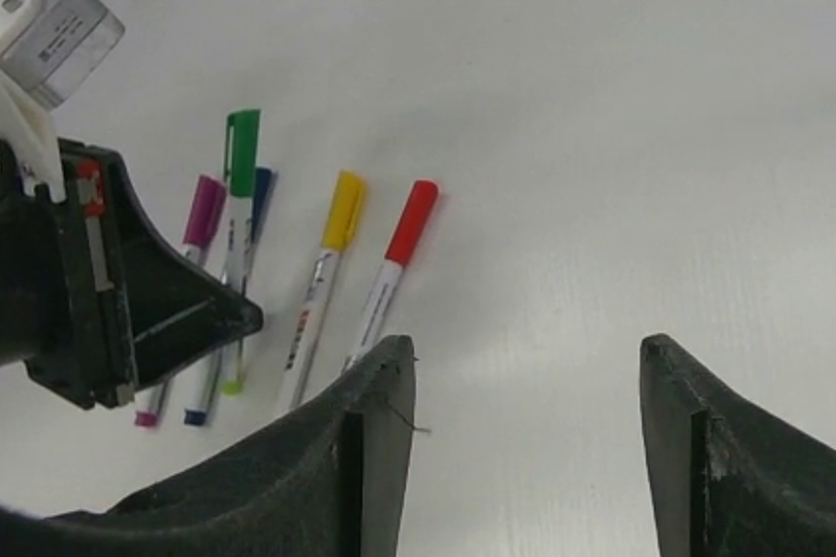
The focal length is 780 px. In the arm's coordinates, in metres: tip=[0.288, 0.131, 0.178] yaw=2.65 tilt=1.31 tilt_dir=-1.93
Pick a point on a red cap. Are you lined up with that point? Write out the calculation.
Red cap: at (420, 205)
Going straight down, the gripper lands at: (719, 464)
Error right in the picture ≈ -0.126 m
Error up in the picture ≈ 0.127 m
Picture right, in the arm's axes = (cos(yaw), sin(yaw)) = (cos(2.65), sin(2.65)) = (-0.882, 0.472)
Picture up, in the arm's axes = (-sin(yaw), cos(yaw)) = (-0.472, -0.882)
Move = error right × picture right + error up × picture up = -0.126 × (-0.882, 0.472) + 0.127 × (-0.472, -0.882) = (0.051, -0.171) m
New position = tip + move = (0.288, 0.131) + (0.051, -0.171) = (0.339, -0.040) m
Length of the move = √(0.051² + (-0.171)²) = 0.178 m
Lined up (within 0.02 m)? 0.178 ≥ 0.02, so no
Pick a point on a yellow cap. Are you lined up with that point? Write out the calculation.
Yellow cap: at (349, 191)
Going straight down, the gripper lands at: (719, 464)
Error right in the picture ≈ -0.169 m
Error up in the picture ≈ 0.143 m
Picture right, in the arm's axes = (cos(yaw), sin(yaw)) = (cos(2.65), sin(2.65)) = (-0.882, 0.472)
Picture up, in the arm's axes = (-sin(yaw), cos(yaw)) = (-0.472, -0.882)
Move = error right × picture right + error up × picture up = -0.169 × (-0.882, 0.472) + 0.143 × (-0.472, -0.882) = (0.082, -0.206) m
New position = tip + move = (0.288, 0.131) + (0.082, -0.206) = (0.370, -0.075) m
Length of the move = √(0.082² + (-0.206)²) = 0.222 m
Lined up (within 0.02 m)? 0.222 ≥ 0.02, so no
